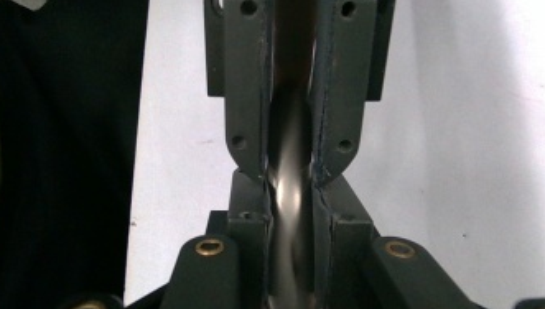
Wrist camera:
- the spot at pixel (160, 255) depth (from camera): 13.7 centimetres
- the spot at pixel (463, 135) depth (from camera): 15.0 centimetres
- the spot at pixel (69, 207) depth (from camera): 20.0 centimetres
